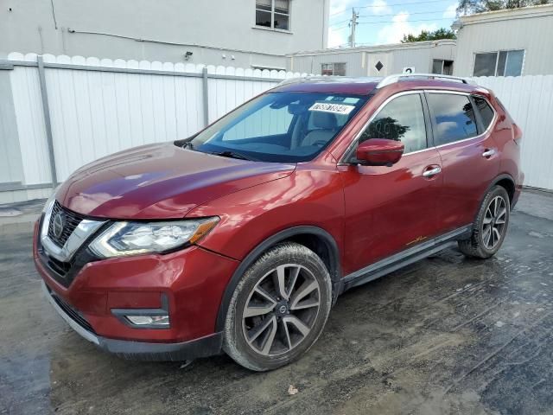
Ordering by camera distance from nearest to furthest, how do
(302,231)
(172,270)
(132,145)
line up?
(172,270), (302,231), (132,145)

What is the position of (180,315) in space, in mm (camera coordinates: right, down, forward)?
(-487, 544, 2186)

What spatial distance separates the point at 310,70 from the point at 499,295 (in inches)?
695

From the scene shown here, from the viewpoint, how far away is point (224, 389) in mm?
2525

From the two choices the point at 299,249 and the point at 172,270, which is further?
the point at 299,249

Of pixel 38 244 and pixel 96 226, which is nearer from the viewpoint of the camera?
pixel 96 226

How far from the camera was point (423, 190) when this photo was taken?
3365 mm

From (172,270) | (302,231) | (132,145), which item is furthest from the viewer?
(132,145)

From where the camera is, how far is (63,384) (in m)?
2.54

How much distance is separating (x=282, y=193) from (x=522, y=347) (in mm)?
2027

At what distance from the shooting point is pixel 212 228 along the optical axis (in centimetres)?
221

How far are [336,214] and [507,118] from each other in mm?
2902

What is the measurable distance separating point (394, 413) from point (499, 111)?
3.42 meters

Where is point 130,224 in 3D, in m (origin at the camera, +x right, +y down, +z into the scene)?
(-0.74, 0.09, 2.19)

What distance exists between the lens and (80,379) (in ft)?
8.48

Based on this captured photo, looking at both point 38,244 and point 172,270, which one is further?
point 38,244

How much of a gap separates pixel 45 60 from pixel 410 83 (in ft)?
18.3

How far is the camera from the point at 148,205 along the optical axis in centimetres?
222

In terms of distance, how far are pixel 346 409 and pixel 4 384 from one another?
198cm

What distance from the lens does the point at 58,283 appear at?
237 centimetres

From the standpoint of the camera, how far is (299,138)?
3152 millimetres

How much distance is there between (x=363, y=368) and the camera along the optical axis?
2.74 metres

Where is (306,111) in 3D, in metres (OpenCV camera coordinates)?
(0.23, -0.76, 3.39)
